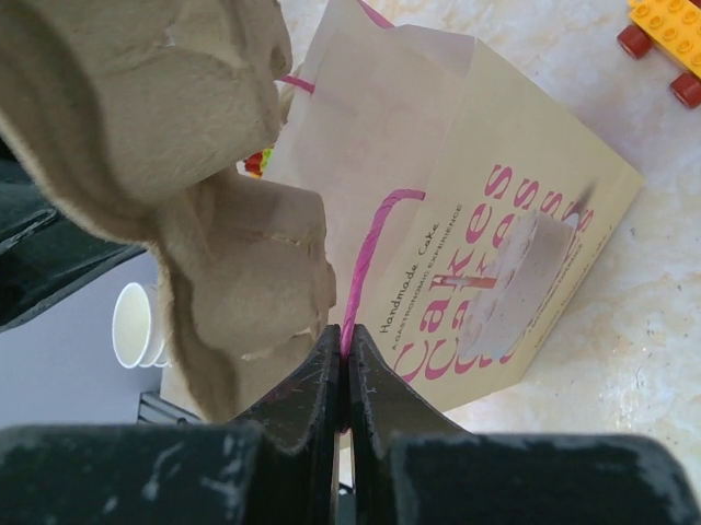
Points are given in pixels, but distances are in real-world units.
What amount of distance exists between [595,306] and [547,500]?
16.48 inches

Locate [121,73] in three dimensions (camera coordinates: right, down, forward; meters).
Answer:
(-0.046, -0.038, 0.095)

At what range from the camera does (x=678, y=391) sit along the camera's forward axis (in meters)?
0.354

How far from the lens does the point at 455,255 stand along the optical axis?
233 millimetres

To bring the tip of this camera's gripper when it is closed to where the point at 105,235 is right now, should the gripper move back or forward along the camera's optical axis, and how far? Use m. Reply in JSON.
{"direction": "back", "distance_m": 0.039}

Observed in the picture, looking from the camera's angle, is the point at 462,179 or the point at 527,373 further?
the point at 527,373

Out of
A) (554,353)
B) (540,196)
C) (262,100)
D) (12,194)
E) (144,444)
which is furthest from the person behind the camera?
(554,353)

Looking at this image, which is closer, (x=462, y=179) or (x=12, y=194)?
(x=12, y=194)

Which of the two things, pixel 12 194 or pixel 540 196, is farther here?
pixel 540 196

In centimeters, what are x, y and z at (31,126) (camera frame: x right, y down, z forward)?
(-6.0, -2.6, 8.9)

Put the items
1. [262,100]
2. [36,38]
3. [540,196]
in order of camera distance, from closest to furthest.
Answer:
[36,38] < [262,100] < [540,196]

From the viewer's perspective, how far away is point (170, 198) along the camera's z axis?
126 mm

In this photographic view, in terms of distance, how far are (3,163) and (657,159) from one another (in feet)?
1.415

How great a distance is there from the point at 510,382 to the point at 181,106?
14.93 inches

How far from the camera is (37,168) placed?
0.302ft

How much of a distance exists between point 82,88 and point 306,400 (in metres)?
0.075

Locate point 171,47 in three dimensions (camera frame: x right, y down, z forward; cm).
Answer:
(-3.6, -4.3, 9.6)

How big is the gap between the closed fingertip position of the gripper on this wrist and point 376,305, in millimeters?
63

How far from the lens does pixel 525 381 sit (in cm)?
43.1

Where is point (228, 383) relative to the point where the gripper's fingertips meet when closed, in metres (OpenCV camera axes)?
(-0.040, 0.020, 0.012)

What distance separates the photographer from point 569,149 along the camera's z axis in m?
0.249

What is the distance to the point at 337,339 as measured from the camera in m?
0.127

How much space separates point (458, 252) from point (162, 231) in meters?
0.147

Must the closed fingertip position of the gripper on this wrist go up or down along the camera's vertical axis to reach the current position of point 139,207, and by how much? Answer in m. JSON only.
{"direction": "up", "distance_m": 0.035}

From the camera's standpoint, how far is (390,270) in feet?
0.679

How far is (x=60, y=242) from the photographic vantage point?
0.151m

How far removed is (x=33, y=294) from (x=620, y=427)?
41.1 cm
